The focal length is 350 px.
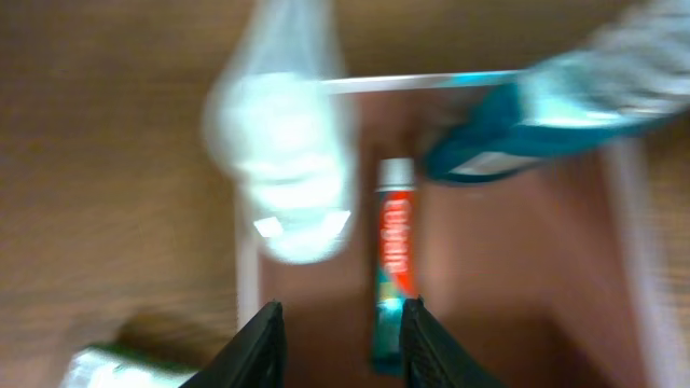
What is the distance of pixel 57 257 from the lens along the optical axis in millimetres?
246

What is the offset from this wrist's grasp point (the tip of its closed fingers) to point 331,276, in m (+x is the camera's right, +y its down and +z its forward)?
(-0.009, 0.024, 0.152)

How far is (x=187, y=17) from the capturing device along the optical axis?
278mm

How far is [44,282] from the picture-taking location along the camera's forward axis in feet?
0.797

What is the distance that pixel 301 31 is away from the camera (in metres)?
0.279

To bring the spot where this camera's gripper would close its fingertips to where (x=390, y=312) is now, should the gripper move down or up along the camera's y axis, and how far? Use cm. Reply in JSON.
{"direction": "down", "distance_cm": 4.7}

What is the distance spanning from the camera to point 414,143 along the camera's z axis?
0.871 ft

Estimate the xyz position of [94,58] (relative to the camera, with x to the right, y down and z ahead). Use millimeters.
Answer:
(-197, -106, 270)

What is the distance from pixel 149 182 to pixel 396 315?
7.94 inches

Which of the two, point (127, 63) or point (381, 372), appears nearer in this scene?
point (381, 372)

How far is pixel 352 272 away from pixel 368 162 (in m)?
0.081

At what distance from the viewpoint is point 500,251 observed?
0.834ft

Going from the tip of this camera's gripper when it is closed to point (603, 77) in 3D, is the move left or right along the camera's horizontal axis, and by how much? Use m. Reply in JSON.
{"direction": "right", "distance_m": 0.086}

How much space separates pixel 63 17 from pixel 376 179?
280 millimetres

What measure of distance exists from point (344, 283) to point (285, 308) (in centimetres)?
4.4

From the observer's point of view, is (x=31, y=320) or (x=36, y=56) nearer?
(x=31, y=320)

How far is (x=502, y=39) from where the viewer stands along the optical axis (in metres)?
0.283

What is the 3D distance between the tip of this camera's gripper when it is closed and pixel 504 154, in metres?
0.115

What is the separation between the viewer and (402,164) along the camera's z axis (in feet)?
0.851

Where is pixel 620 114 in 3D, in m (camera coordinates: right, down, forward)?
(0.096, -0.028, 0.121)

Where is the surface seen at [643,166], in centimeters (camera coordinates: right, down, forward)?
(23.0, -2.2, 26.8)

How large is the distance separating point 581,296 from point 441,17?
9.15 inches

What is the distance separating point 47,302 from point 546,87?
0.324 m

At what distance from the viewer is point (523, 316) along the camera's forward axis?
0.248 m
